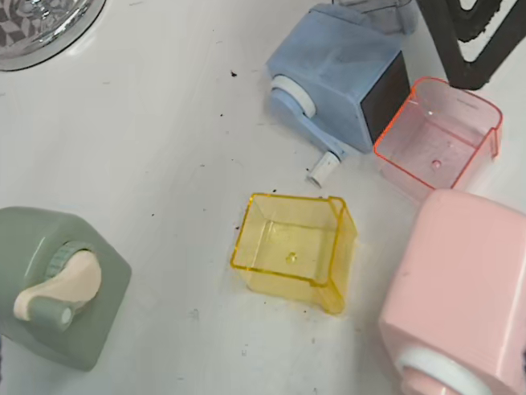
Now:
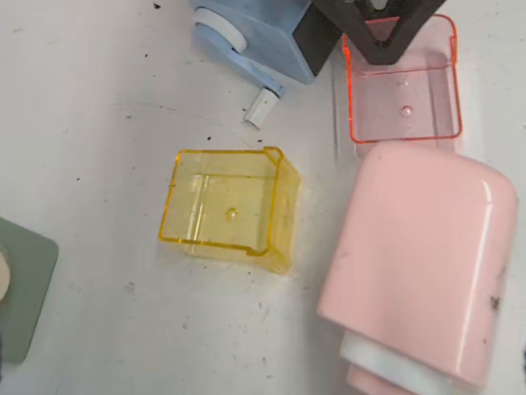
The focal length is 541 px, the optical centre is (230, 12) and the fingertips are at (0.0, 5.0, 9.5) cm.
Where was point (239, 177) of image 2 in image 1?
[300, 226]
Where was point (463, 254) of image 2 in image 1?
[506, 280]
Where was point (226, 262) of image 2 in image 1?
[285, 300]
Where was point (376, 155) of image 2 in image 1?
[435, 198]
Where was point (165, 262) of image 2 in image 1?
[228, 295]
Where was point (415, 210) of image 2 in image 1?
[465, 242]
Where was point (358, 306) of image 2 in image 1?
[415, 314]
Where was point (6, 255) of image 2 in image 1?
[98, 260]
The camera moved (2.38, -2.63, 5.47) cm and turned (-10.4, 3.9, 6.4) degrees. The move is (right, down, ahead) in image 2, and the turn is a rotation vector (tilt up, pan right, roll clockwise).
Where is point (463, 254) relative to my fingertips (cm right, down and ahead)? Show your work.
Match in image 1: (506, 280)
Lens distortion: small
With the camera's turn undone = (506, 280) rotated by (10.4, -3.9, -6.4) degrees = (466, 134)
Shift in y = 134 − 254 = -120 px
Pixels from centre = 134 − 12 = 122 px
Depth = (focal length × move down − pixels from centre × move ahead) ÷ shift = (541 × (-2.63) − 122 × 5.47) ÷ (-120) = (-1422.83 − 667.34) ÷ (-120) = -2090.17 ÷ (-120) = 17.4 cm
Right of the camera ≈ 7.4 cm
Down from the camera ≈ 7.2 cm
From the fingertips = (right, down, depth) − fingertips = (7.4, 7.2, 17.4) − (0.0, 5.0, 9.5) = (7.4, 2.2, 7.9) cm
If I closed now, would that point be between the fingertips? no
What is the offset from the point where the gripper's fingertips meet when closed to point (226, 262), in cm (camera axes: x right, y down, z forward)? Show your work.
Match in image 1: (285, 300)
Lens distortion: small
With the camera's turn undone = (285, 300) rotated by (10.4, -3.9, -6.4) degrees = (269, 178)
Shift in y = 178 − 262 = -84 px
Pixels from centre = 178 − 12 = 166 px
Depth = (focal length × move down − pixels from centre × move ahead) ÷ shift = (541 × (-2.63) − 166 × 5.47) ÷ (-84) = (-1422.83 − 908.02) ÷ (-84) = -2330.85 ÷ (-84) = 27.7 cm
Right of the camera ≈ -0.3 cm
Down from the camera ≈ 12.0 cm
From the fingertips = (right, down, depth) − fingertips = (-0.3, 12.0, 27.7) − (0.0, 5.0, 9.5) = (-0.3, 7.0, 18.2) cm
If I closed now, would that point be between the fingertips? no
